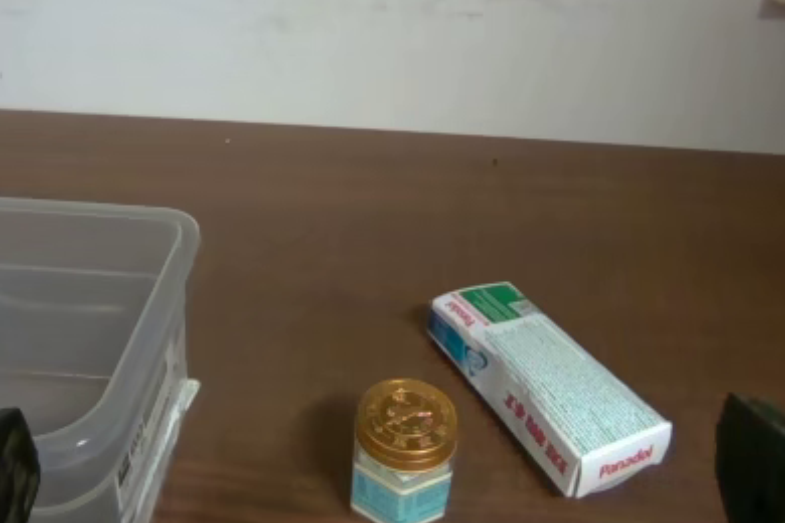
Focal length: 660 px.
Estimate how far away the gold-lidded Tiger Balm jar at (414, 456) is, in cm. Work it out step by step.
Actual size ≈ 3.8 cm
Edge pixels: (354, 452), (452, 460)
Apparent size = sqrt((452 - 354)^2 + (460 - 452)^2) = 98 px
Distance = focal length * actual size / apparent size = 660 * 3.8 / 98 = 25.6 cm
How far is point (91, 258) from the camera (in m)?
0.289
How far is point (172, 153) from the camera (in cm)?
56.4
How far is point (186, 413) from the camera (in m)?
0.314
